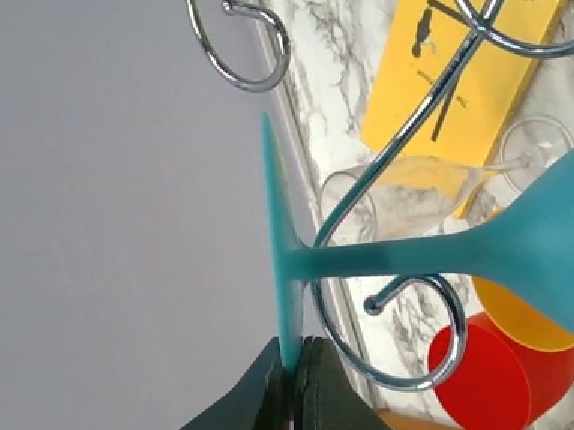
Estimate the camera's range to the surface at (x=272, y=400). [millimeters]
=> 99 mm.
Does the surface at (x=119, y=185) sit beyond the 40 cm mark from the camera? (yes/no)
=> yes
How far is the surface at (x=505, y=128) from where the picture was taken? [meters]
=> Estimated at 0.492 m.
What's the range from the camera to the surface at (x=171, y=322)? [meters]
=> Roughly 0.649 m from the viewpoint.
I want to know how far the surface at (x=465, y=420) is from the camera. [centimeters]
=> Its depth is about 38.2 cm.
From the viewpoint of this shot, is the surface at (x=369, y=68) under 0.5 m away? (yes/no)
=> no
